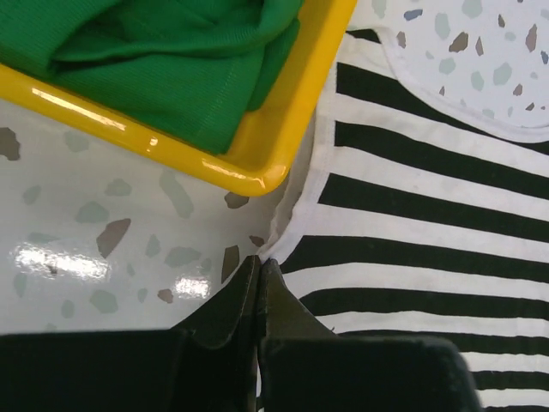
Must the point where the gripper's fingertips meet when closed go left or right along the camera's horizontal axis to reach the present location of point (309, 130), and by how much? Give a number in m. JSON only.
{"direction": "right", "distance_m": 0.028}

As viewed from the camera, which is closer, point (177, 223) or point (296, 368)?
point (296, 368)

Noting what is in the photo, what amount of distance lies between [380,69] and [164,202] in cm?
17.3

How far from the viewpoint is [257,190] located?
15.8cm

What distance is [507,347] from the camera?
0.304 m

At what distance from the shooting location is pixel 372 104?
23.6 cm

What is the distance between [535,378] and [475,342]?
0.304 ft

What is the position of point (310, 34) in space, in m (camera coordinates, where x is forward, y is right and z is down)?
(0.167, 0.015, -0.087)

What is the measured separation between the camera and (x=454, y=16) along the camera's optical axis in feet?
0.809

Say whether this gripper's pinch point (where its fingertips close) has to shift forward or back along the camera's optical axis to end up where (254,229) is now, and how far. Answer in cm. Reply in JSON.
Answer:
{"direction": "forward", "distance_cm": 7.7}

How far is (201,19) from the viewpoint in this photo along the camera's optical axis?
0.174 meters

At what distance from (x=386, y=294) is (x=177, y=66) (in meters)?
0.210

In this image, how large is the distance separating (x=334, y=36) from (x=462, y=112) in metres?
0.155

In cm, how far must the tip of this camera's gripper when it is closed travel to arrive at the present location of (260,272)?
2.5

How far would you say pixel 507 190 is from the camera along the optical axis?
11.09 inches

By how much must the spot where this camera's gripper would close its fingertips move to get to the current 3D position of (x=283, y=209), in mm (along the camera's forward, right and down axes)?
(80, 11, -24)

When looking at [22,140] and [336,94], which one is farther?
[336,94]

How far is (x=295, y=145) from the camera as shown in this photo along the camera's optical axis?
0.160 metres

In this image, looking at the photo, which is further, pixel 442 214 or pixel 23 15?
pixel 442 214

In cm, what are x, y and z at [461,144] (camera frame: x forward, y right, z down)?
(26.2, 14.4, -5.1)

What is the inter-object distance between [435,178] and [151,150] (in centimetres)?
21.1

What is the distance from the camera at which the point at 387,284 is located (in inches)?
10.02

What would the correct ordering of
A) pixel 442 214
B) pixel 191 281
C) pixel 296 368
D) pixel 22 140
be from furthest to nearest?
pixel 442 214, pixel 191 281, pixel 22 140, pixel 296 368

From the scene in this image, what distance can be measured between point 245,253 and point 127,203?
0.081m

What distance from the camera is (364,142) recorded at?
9.37 inches

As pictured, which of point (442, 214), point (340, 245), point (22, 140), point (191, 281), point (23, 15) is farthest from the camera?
point (442, 214)

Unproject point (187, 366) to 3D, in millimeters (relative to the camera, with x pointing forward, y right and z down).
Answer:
(39, -11, 18)
